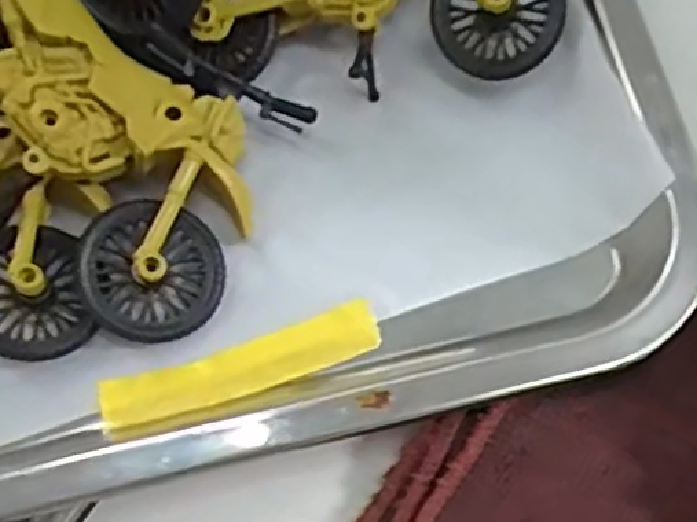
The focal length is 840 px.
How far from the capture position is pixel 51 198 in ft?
0.841

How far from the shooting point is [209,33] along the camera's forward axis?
0.264 meters

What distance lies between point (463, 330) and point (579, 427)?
0.041 meters

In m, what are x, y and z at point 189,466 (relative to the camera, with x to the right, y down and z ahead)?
(-0.038, 0.051, 0.205)

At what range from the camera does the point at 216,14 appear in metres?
0.262

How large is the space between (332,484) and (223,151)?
0.317 ft

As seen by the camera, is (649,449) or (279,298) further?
(279,298)

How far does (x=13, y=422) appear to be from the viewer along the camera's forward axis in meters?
0.236

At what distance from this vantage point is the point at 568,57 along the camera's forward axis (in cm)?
25.4

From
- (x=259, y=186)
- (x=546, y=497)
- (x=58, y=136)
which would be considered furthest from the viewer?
(x=259, y=186)

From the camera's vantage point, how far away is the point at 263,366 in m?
0.233

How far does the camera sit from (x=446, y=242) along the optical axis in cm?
24.5

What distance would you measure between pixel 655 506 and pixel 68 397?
0.525ft

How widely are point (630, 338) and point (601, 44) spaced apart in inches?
3.58

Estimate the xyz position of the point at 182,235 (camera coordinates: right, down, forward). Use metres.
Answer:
(-0.045, -0.006, 0.244)

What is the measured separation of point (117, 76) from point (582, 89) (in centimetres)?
13.0

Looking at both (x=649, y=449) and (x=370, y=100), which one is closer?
(x=649, y=449)

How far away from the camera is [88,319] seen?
239mm

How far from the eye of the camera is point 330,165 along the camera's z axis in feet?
0.847

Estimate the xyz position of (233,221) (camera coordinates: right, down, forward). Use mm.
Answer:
(-32, -10, 248)

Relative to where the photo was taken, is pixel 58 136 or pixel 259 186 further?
pixel 259 186

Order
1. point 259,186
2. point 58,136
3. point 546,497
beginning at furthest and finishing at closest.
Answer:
point 259,186
point 58,136
point 546,497

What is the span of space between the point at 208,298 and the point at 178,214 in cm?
2.4
